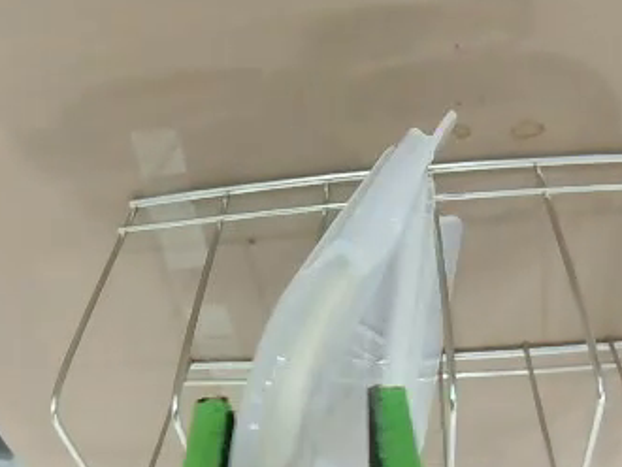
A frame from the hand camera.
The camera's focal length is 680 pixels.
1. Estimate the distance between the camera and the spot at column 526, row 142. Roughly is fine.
22 cm
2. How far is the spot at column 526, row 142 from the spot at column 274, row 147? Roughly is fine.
9 cm
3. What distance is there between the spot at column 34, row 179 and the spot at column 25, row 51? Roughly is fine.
5 cm
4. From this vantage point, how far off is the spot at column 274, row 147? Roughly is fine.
24 cm
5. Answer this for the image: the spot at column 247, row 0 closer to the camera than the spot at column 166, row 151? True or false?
true
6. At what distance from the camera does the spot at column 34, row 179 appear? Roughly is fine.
26 cm
